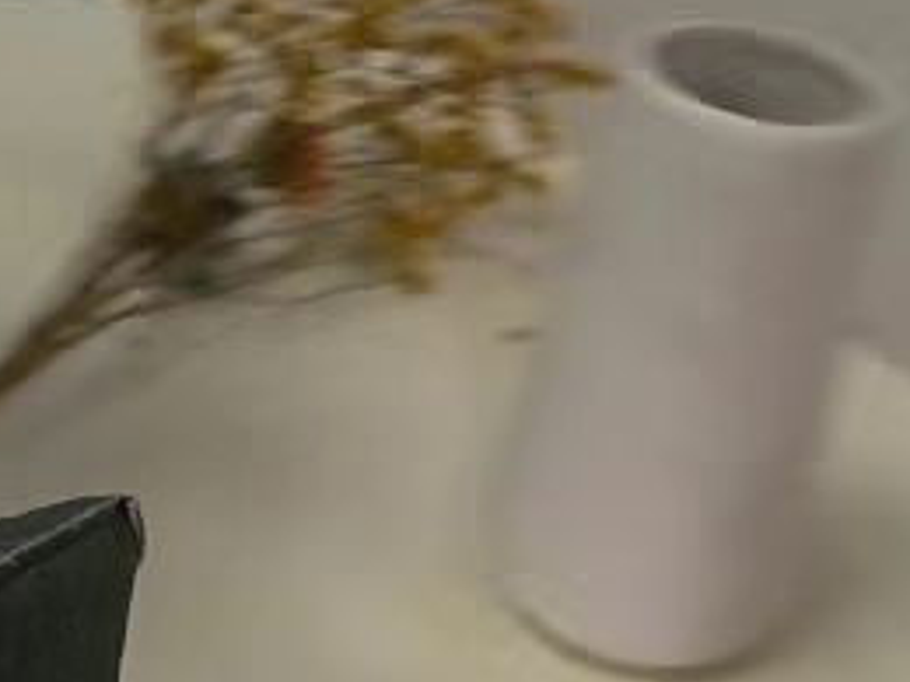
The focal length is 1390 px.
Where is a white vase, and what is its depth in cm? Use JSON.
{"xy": [652, 529], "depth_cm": 31.4}
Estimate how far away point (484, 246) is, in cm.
49.0
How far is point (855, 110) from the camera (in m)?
0.292
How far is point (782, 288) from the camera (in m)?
0.288
